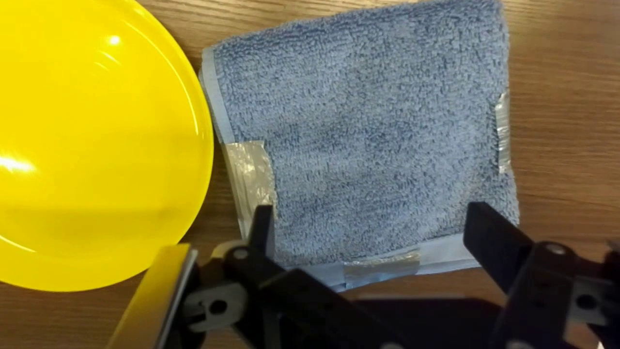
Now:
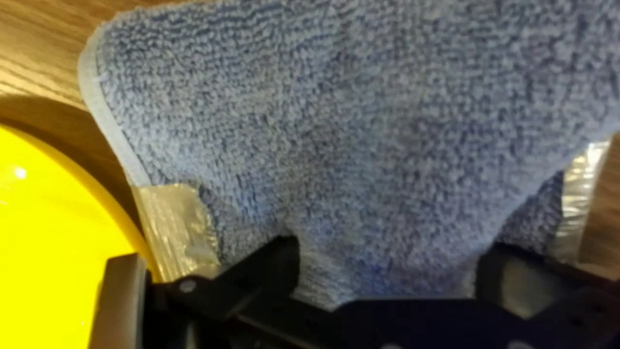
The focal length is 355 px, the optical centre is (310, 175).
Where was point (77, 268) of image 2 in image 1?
[118, 98]
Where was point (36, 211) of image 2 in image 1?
[77, 57]
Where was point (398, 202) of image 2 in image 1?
moved
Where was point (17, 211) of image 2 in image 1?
[61, 63]
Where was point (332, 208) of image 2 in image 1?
moved
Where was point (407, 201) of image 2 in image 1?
moved
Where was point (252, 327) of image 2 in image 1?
on the gripper
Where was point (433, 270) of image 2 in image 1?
on the gripper
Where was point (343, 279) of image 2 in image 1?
on the gripper
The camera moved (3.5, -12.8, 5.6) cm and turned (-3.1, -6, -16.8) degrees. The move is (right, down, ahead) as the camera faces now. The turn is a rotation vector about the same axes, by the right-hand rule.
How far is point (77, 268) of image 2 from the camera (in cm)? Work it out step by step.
Match in image 1: (118, 98)
Lens distortion: small
With the camera's turn undone = (118, 98) rotated by (3.1, 6, 16.8) degrees = (192, 36)
Disparity in y = 36 - 268 = -232 px
Pixels from centre = 36 - 175 = -139 px
Depth = (focal length * move down - pixels from centre * move ahead) / disparity = (355 * (-12.8) - (-139) * 5.6) / (-232) = (-4544 - (-778.4)) / (-232) = -3765.6 / (-232) = 16.2 cm
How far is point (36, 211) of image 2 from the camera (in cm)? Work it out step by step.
Match in image 1: (77, 57)
Lens distortion: small
With the camera's turn undone = (77, 57) rotated by (3.1, 6, 16.8) degrees = (166, -13)
Disparity in y = -13 - 211 = -224 px
Pixels from centre = -13 - 175 = -188 px
Depth = (focal length * move down - pixels from centre * move ahead) / disparity = (355 * (-12.8) - (-188) * 5.6) / (-224) = (-4544 - (-1052.8)) / (-224) = -3491.2 / (-224) = 15.6 cm
